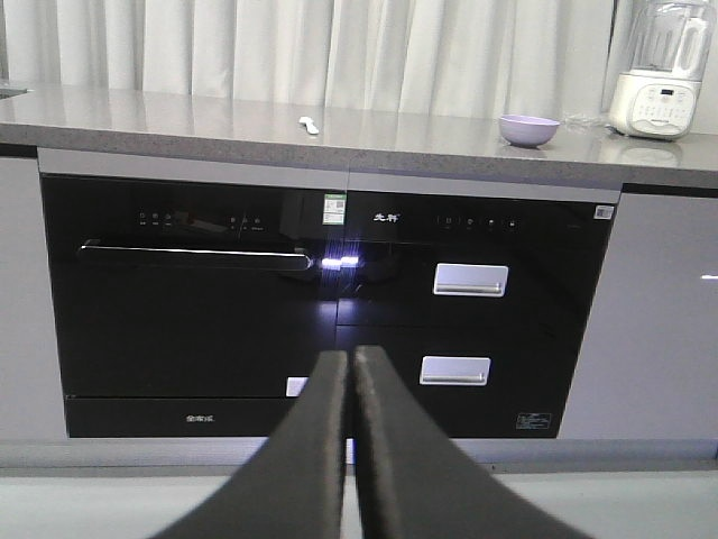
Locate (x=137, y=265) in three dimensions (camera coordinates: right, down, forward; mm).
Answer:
(-422, 40, 1123)

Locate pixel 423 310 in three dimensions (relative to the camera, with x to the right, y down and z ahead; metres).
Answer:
(0.170, 0.145, 1.238)

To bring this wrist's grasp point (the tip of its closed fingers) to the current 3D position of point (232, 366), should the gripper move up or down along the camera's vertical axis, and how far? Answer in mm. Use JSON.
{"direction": "down", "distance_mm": 238}

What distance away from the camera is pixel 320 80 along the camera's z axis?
164.4cm

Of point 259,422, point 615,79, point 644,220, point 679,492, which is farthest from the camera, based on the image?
point 615,79

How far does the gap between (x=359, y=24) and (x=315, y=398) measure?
64.79 inches

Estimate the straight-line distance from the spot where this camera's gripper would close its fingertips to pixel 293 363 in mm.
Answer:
1160

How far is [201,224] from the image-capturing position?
3.645 ft

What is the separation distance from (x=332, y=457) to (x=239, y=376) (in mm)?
1224

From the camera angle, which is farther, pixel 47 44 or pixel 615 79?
pixel 615 79

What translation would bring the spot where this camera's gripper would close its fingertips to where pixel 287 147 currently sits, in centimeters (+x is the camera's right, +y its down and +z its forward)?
(-11.4, -21.8, 94.3)

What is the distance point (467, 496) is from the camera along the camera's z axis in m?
0.067

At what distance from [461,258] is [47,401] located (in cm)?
95.2

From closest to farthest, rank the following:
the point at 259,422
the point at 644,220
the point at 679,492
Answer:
the point at 644,220
the point at 259,422
the point at 679,492

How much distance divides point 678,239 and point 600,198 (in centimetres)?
21.7

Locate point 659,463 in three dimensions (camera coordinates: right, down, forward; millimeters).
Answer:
(829, 578, 1489)

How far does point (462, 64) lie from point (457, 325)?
83.6 centimetres

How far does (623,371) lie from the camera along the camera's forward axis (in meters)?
1.354

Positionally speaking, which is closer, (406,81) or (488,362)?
(488,362)

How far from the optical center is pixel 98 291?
1.135 m

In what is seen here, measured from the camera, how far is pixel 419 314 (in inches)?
48.85

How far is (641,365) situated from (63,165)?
1347 millimetres

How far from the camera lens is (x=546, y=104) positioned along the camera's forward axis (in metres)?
1.719

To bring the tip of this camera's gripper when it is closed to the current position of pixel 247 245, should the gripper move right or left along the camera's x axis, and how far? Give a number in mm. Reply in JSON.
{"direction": "left", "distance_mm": 204}

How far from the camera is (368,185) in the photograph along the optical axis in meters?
1.118

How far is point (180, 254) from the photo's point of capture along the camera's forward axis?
43.64 inches

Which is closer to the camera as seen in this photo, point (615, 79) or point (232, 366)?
point (232, 366)
